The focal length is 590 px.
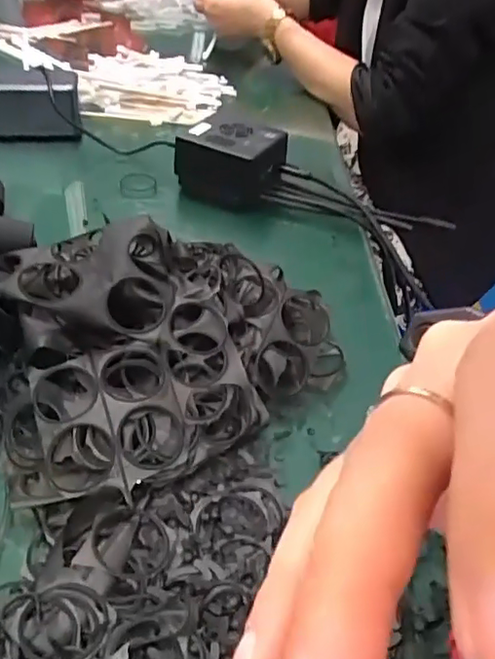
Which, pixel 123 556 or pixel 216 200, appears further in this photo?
pixel 216 200

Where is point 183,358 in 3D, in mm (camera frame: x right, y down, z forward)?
(-35, 16, 324)

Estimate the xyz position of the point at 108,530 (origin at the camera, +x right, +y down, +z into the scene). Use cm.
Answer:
(-6.3, 9.2, 26.5)

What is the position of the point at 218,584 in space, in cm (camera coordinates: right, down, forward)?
(-1.3, 11.1, 25.4)

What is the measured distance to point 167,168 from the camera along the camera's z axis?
551 millimetres

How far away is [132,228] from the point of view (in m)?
0.342

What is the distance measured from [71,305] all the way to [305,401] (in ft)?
0.471

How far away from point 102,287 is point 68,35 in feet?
2.153

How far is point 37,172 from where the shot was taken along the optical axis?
592 mm

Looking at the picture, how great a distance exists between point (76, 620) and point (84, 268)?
184 millimetres

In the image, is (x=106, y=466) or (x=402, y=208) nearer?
(x=106, y=466)

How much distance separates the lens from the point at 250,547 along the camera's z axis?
26.9cm

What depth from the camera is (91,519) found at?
26.3cm

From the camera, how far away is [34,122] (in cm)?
56.6

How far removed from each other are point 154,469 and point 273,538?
0.066 m

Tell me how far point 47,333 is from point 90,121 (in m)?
0.387

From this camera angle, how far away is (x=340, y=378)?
365mm

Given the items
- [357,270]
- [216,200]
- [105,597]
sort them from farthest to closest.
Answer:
1. [216,200]
2. [357,270]
3. [105,597]

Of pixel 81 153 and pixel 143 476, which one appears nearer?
pixel 143 476

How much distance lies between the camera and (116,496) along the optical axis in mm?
273

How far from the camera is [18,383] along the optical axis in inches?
13.17

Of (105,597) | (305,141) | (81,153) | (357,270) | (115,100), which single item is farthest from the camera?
(305,141)

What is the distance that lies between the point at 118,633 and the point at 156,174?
416 mm
